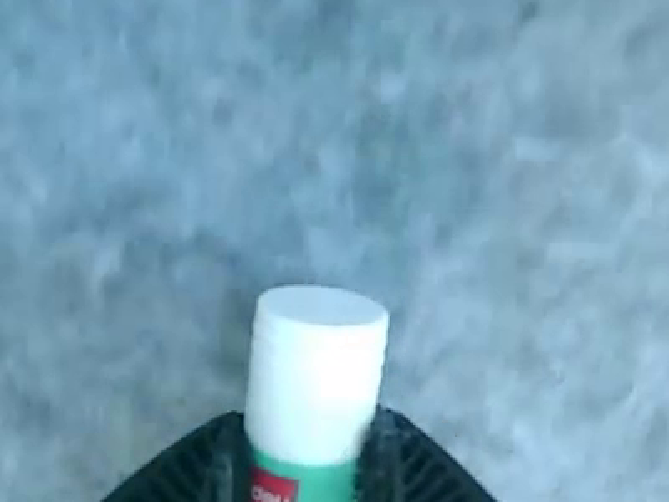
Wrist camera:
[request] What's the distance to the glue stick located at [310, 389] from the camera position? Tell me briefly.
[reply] It's roughly 4.3 in from the lens.
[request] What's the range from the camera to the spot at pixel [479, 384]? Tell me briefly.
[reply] I'd say 5.3 in.
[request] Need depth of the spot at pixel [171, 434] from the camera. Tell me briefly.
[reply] 5.7 in from the camera.
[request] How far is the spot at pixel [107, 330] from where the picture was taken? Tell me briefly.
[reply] The camera is 5.2 in from the spot at pixel [107, 330].
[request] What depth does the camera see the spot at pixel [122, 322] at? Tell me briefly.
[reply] 5.2 in or so.
